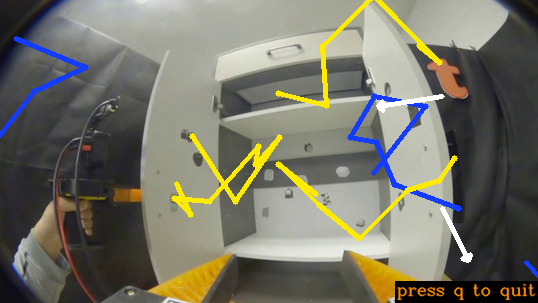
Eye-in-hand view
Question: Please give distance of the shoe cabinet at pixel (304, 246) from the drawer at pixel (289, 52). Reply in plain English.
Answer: Around 28.8 inches, point to point.

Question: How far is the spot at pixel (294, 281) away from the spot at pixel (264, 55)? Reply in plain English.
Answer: 36.8 inches or so.

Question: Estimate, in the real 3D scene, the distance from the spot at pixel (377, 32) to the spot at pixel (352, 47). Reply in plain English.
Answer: Estimated: 10.4 inches.

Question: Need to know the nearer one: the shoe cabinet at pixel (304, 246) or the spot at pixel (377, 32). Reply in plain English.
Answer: Looks like the spot at pixel (377, 32).

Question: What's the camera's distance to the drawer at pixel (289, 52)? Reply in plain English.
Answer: Roughly 23.8 inches from the viewpoint.

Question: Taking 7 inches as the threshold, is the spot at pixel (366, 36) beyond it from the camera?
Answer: yes

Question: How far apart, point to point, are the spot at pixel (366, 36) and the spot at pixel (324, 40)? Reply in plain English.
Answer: Around 8.2 inches, point to point.

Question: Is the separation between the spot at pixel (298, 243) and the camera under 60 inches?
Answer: yes

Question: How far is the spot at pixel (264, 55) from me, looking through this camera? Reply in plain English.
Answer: The spot at pixel (264, 55) sits about 25.1 inches away.

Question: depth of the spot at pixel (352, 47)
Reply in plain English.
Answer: Its depth is about 21.1 inches.

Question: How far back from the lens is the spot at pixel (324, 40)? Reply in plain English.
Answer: The depth is 22.5 inches.

